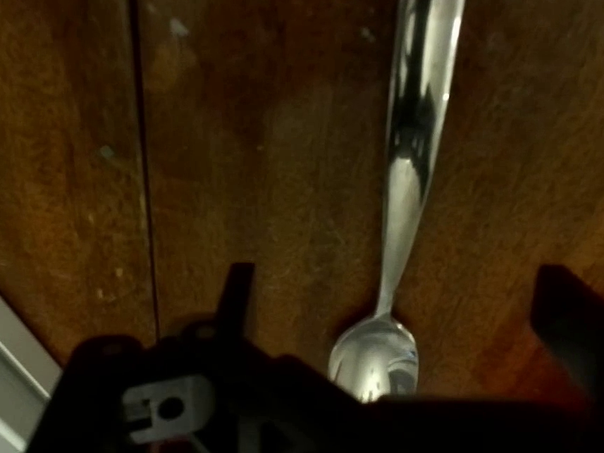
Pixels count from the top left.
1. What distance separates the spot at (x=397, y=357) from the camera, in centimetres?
20.6 centimetres
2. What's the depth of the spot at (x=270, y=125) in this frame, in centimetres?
15.6 centimetres
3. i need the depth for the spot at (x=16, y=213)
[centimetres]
17.6 centimetres
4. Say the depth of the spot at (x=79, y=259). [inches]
7.5 inches
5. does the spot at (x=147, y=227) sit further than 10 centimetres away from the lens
yes
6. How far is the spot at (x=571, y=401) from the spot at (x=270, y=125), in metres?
0.210 metres
